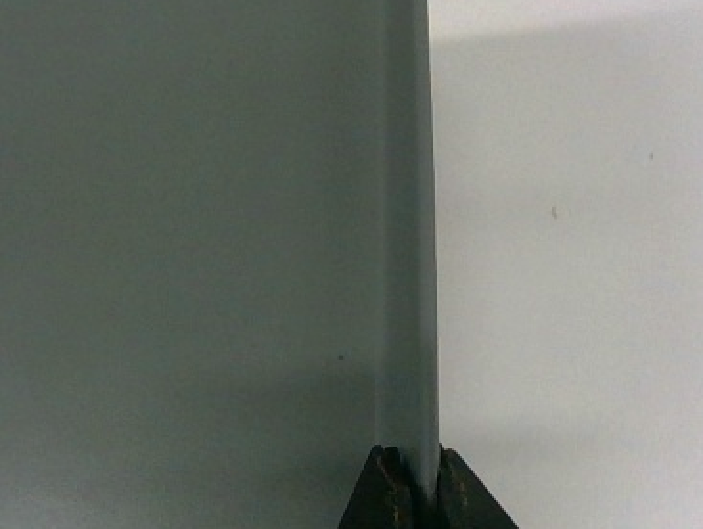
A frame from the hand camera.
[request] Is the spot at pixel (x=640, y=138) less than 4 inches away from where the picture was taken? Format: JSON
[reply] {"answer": false}
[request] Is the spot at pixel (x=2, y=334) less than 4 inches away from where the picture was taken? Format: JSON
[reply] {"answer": false}
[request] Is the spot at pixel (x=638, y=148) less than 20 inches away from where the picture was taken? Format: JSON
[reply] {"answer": true}
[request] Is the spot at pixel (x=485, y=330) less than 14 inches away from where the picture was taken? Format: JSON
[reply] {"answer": true}
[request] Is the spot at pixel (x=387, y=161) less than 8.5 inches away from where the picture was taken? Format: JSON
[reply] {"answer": true}
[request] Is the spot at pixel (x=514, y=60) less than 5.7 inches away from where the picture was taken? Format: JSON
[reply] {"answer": false}
